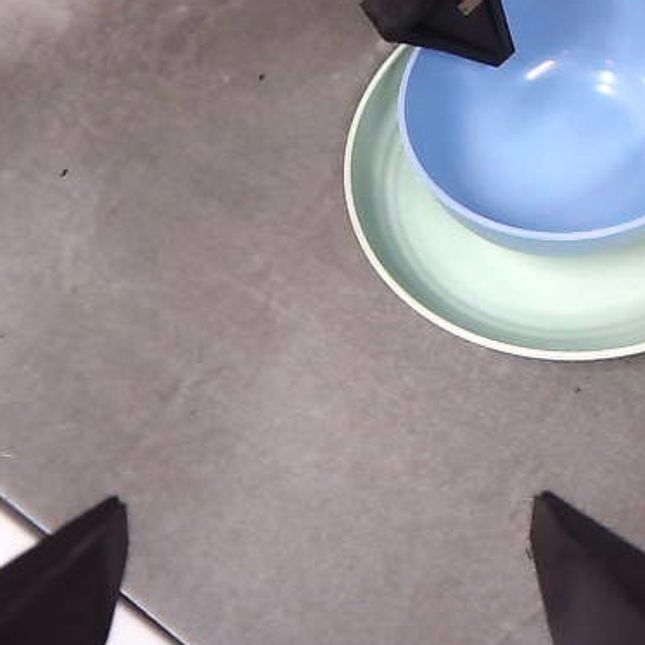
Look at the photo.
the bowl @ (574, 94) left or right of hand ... Right.
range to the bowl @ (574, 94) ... 382 millimeters.
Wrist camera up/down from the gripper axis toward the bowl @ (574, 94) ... Up.
